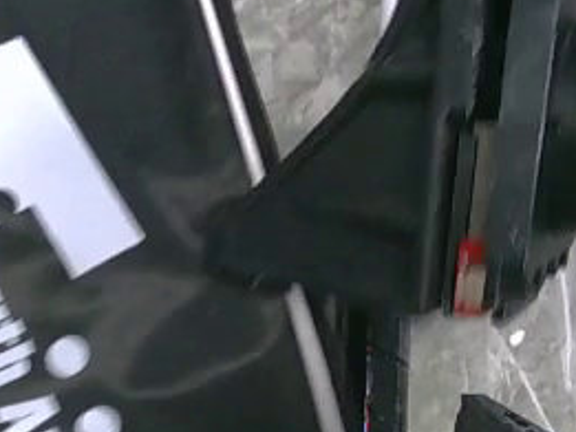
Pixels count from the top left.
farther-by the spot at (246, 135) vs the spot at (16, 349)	4.6 centimetres
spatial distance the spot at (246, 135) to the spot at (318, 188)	8.5 centimetres
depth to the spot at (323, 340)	32.3 centimetres
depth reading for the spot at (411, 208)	23.2 centimetres
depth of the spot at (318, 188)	25.0 centimetres
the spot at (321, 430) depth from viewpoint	31.4 centimetres
